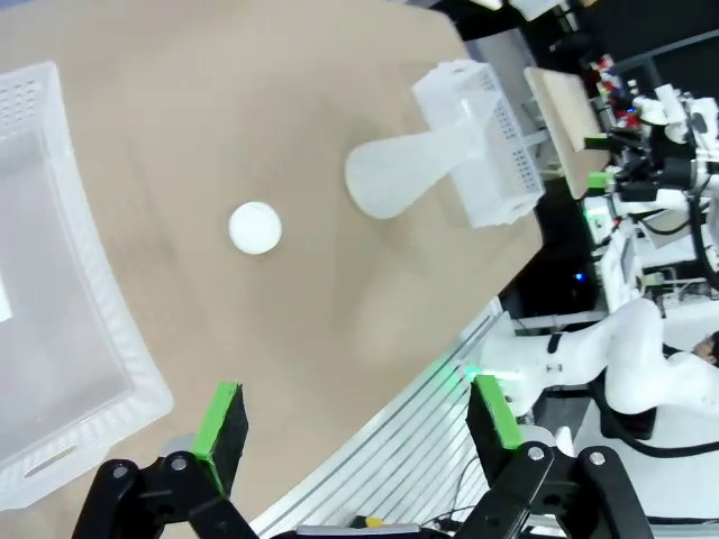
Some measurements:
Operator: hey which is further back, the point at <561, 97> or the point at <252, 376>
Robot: the point at <561, 97>
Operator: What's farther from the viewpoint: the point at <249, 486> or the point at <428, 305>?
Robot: the point at <428, 305>
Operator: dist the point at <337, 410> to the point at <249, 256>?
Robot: 194mm
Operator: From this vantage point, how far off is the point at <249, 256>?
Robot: 397mm
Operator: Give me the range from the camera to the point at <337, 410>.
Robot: 438mm
